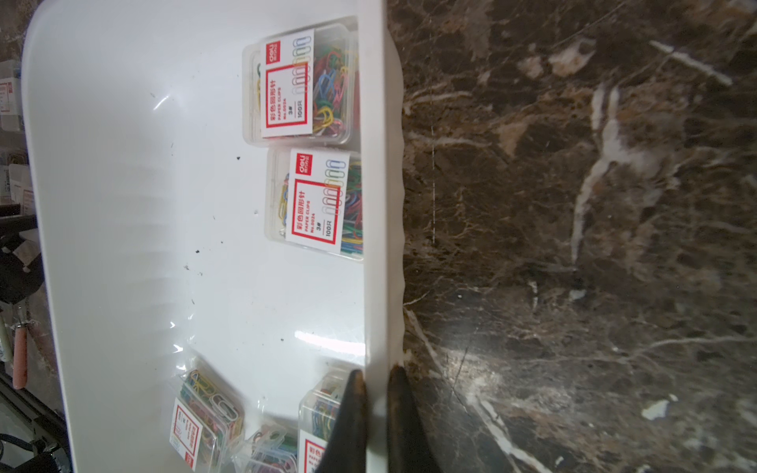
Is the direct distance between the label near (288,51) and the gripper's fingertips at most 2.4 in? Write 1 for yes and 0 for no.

0

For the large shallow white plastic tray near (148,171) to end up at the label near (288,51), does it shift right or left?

right

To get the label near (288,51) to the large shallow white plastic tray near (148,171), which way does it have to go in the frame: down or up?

down

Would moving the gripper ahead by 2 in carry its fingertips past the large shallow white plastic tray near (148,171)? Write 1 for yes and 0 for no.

0

